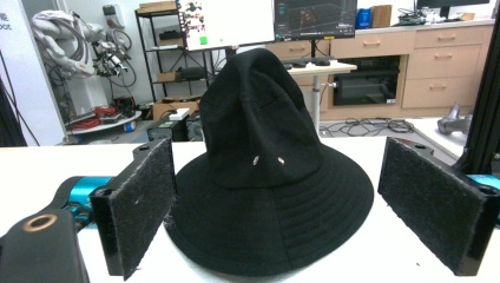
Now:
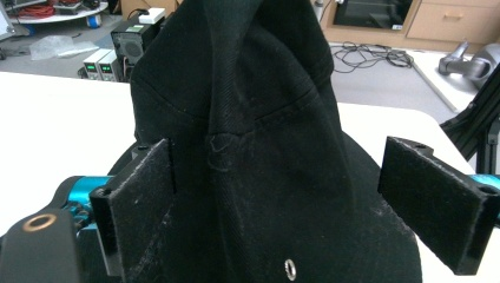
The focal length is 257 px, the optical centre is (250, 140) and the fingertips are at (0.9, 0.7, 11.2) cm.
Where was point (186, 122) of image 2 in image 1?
[229, 108]
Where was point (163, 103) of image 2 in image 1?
[216, 107]
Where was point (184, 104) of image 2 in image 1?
[227, 102]
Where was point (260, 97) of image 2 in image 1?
[261, 98]
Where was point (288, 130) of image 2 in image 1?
[276, 112]
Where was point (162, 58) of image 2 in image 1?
[214, 91]
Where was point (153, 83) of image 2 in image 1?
[212, 102]
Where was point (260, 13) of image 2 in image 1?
[256, 65]
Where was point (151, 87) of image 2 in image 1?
[210, 104]
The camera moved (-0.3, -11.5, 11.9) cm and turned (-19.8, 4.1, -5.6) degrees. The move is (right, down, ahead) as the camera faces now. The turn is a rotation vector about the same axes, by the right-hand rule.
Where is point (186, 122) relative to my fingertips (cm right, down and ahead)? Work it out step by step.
Same point in image 1: (229, 108)
Lens distortion: small
Without the rotation = (229, 108) rotated by (19.8, -4.1, 5.6) degrees = (215, 6)
Shift in y = 6 - 122 = -116 px
Pixels from centre = 6 - 140 = -134 px
Depth = (focal length × move down - pixels from centre × move ahead) / shift = (257 × (-11.5) - (-134) × 11.9) / (-116) = (-2955.5 - (-1594.6)) / (-116) = -1360.9 / (-116) = 11.7 cm
Right of the camera = (x - centre x) × depth / focal length = (186 - 250) × 11.7 / 257 = -2.9 cm
Down from the camera = (y - centre y) × depth / focal length = (122 - 140) × 11.7 / 257 = -0.8 cm
From the fingertips = (right, down, depth) - fingertips = (-2.9, -0.8, 11.7) - (0.9, 0.7, 11.2) = (-3.8, -1.5, 0.5) cm
Is that point where the fingertips would close? maybe
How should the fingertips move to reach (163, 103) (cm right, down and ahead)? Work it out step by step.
Same point in image 1: (216, 107)
Lens distortion: small
Without the rotation = (216, 107) rotated by (19.8, -4.1, 5.6) degrees = (200, 3)
Shift in y = 3 - 103 = -100 px
Pixels from centre = 3 - 140 = -137 px
Depth = (focal length × move down - pixels from centre × move ahead) / shift = (257 × (-11.5) - (-137) × 11.9) / (-100) = (-2955.5 - (-1630.3)) / (-100) = -1325.2 / (-100) = 13.3 cm
Right of the camera = (x - centre x) × depth / focal length = (163 - 250) × 13.3 / 257 = -4.5 cm
Down from the camera = (y - centre y) × depth / focal length = (103 - 140) × 13.3 / 257 = -1.9 cm
From the fingertips = (right, down, depth) - fingertips = (-4.5, -1.9, 13.3) - (0.9, 0.7, 11.2) = (-5.4, -2.6, 2.1) cm
Is that point where the fingertips would close? no
